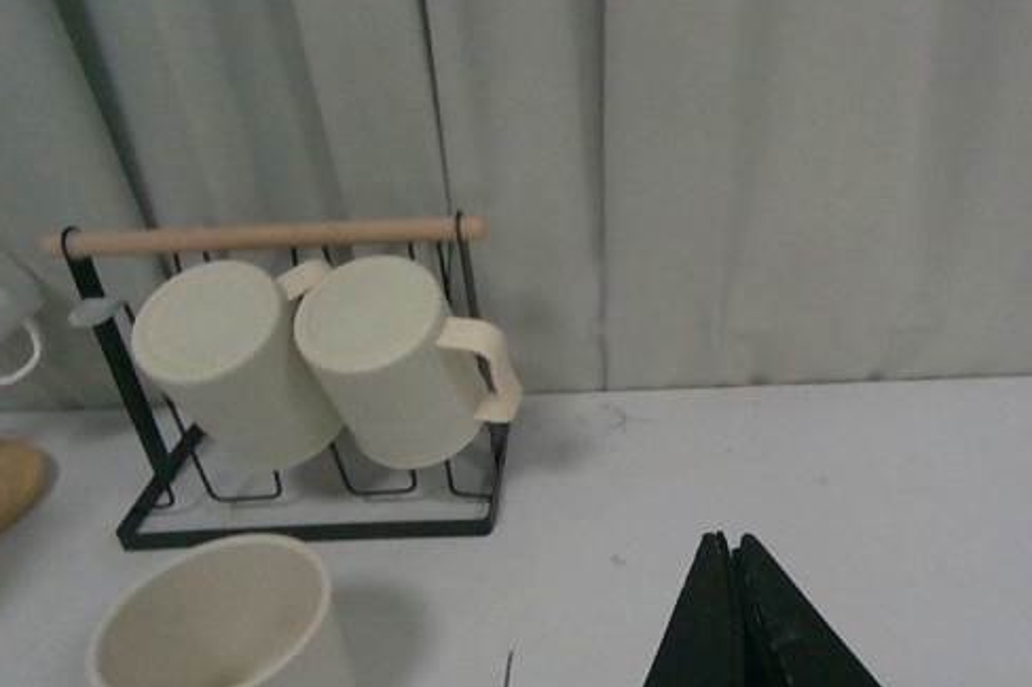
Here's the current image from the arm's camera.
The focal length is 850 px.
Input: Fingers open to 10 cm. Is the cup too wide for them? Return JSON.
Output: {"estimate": false}
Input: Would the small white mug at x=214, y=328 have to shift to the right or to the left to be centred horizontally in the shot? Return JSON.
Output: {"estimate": "right"}
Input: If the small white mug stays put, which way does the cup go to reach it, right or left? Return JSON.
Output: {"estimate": "left"}
